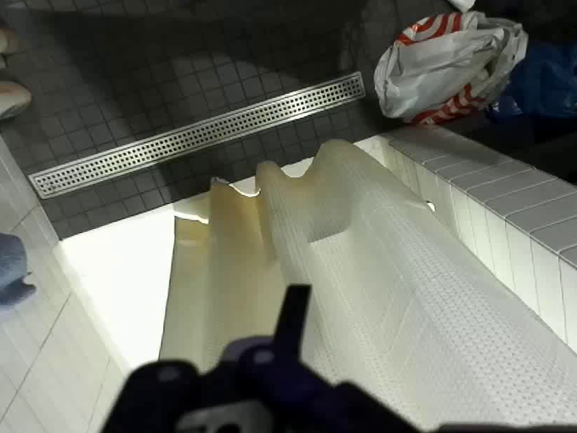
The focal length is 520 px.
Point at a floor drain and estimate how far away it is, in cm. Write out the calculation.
Pixel: (131, 157)
Edge pixels: (33, 188), (363, 84)
Size in the image = sqrt((363 - 33)^2 + (188 - 84)^2) = 346 px
Real size: about 89.5 cm
Distance from the camera = focal length * real size / size in the image = 520 * 89.5 / 346 = 134.5 cm
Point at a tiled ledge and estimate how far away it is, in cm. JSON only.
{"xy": [565, 246], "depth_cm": 71.9}
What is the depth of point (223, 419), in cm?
11.0
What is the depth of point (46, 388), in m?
1.093
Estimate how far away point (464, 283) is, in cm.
67.8
